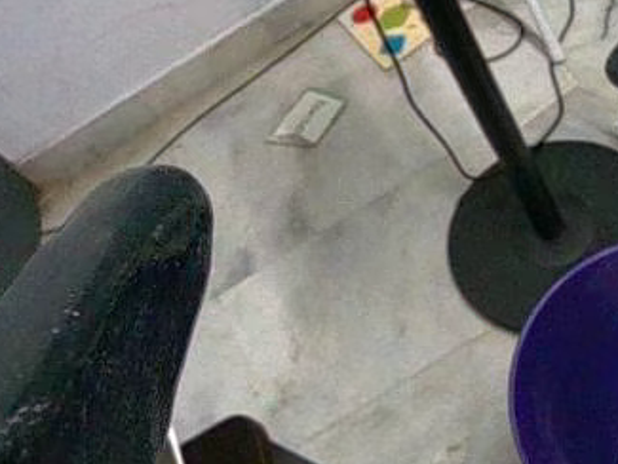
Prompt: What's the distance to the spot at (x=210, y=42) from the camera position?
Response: 140.7 cm

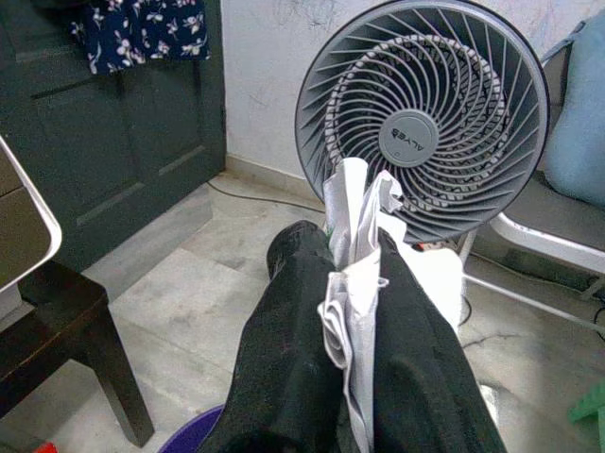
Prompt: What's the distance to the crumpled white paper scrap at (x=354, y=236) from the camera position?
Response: 8.3 cm

